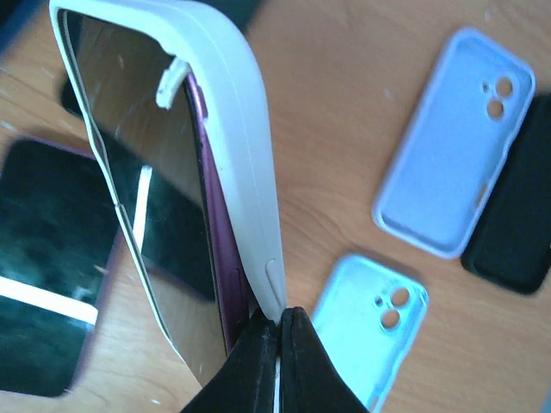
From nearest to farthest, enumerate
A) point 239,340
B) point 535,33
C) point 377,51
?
1. point 239,340
2. point 377,51
3. point 535,33

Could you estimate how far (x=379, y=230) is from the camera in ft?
0.797

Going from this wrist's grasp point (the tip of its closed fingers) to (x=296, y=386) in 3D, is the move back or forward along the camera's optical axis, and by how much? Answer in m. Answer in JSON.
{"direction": "back", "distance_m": 0.035}

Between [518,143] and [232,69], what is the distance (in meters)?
0.269

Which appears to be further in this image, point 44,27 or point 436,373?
point 436,373

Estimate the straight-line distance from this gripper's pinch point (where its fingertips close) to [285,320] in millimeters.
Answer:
15

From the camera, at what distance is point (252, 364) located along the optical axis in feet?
0.213

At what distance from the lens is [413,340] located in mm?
259

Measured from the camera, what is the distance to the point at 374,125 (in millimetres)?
234

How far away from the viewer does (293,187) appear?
8.90 inches

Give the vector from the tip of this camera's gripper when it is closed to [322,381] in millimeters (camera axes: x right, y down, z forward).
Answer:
(7, -1, -36)

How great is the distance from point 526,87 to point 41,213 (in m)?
0.340

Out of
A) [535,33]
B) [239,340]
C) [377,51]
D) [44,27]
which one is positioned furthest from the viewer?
[535,33]

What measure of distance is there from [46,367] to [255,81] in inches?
8.73

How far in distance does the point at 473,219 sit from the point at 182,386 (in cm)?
23.7

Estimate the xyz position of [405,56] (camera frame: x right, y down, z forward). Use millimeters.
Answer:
(91, -104, 234)

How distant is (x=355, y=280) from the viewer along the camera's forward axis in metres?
0.240

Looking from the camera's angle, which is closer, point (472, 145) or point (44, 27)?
point (44, 27)

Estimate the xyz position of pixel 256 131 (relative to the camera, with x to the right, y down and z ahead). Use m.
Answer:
(-0.004, -0.014, 0.066)

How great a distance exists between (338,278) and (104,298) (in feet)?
0.502

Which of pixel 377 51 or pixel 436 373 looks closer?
pixel 377 51

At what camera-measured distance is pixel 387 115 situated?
0.773 feet

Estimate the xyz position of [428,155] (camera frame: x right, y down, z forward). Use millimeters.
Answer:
(110, -36, 240)

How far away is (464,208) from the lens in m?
0.250

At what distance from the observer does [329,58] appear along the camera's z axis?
22.3cm

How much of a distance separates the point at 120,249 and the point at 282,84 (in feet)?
0.480

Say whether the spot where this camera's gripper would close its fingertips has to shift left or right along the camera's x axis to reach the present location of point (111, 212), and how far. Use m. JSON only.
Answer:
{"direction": "left", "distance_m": 0.096}
